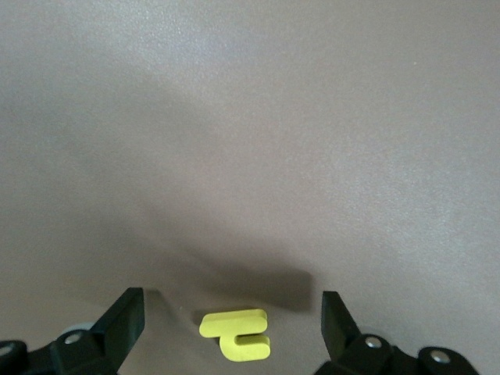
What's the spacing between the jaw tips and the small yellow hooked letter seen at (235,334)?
0.019m.

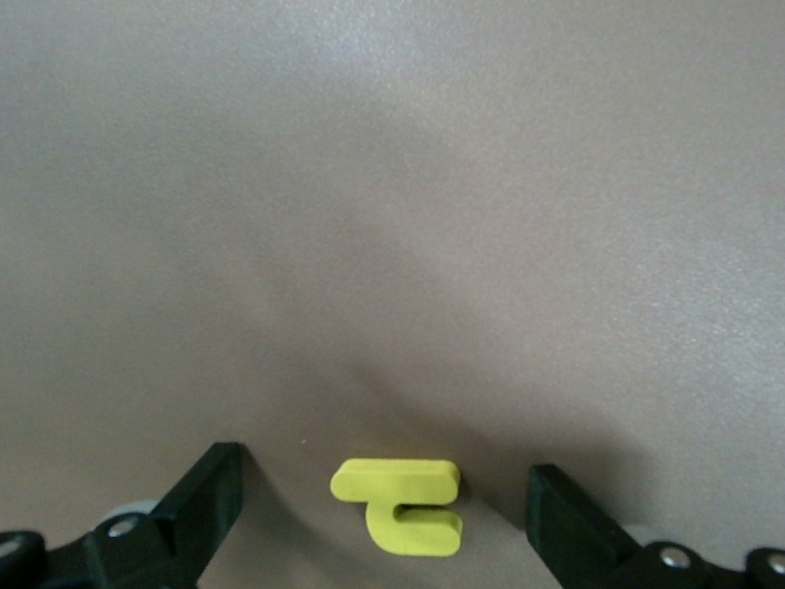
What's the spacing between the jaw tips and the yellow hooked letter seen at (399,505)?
0.031m.

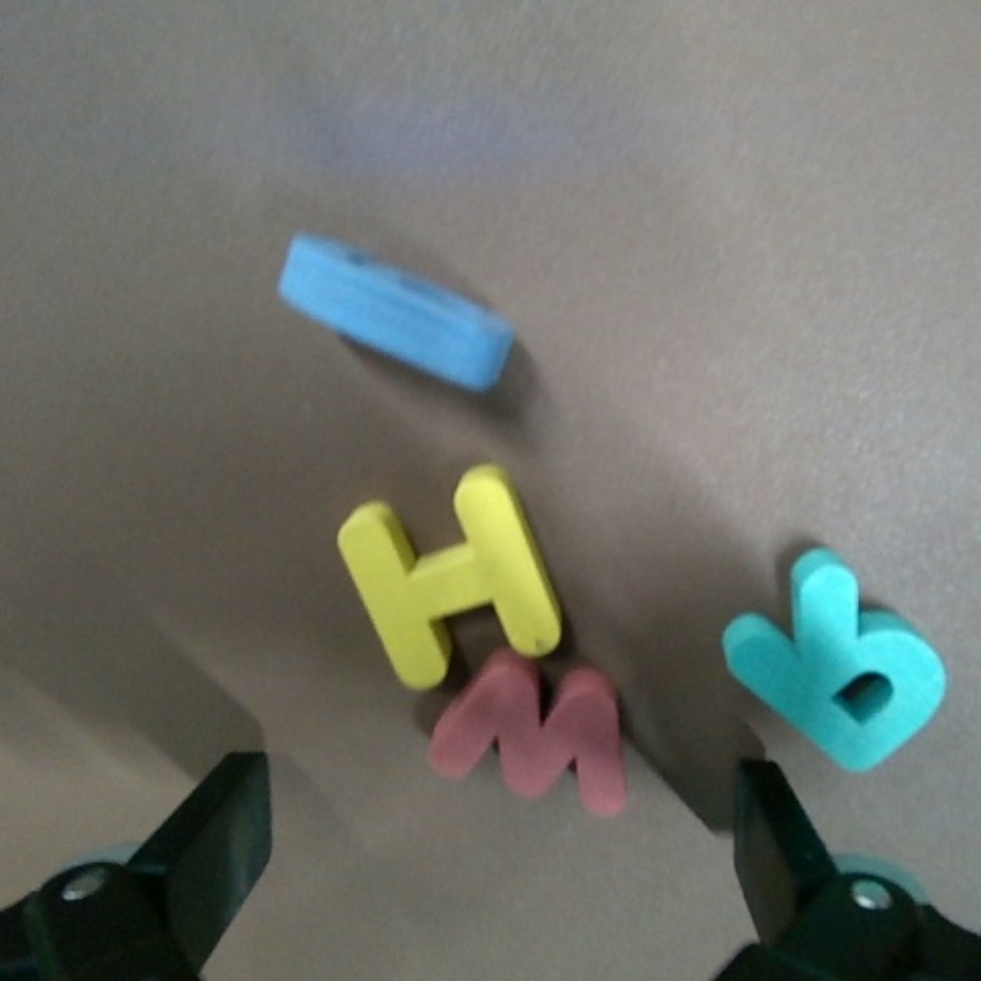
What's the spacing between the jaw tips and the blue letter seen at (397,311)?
0.108m.

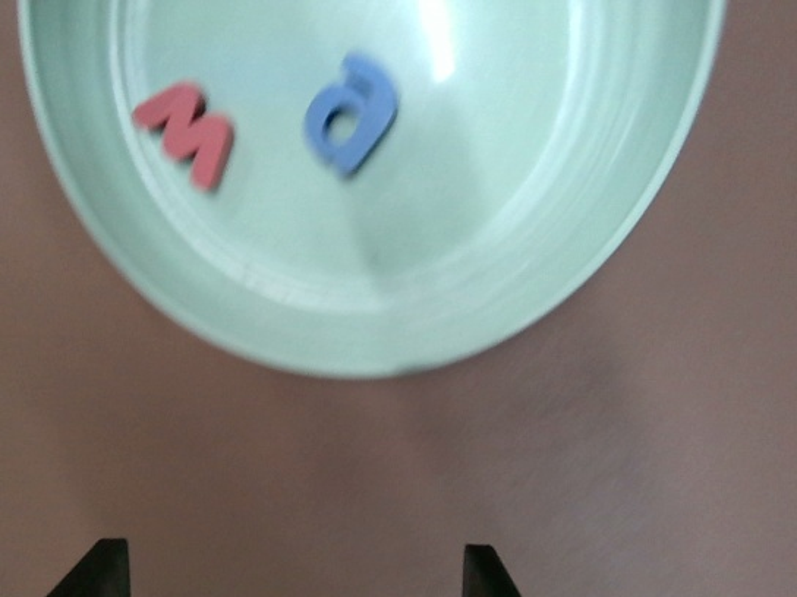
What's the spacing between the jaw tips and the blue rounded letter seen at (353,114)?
0.143m.

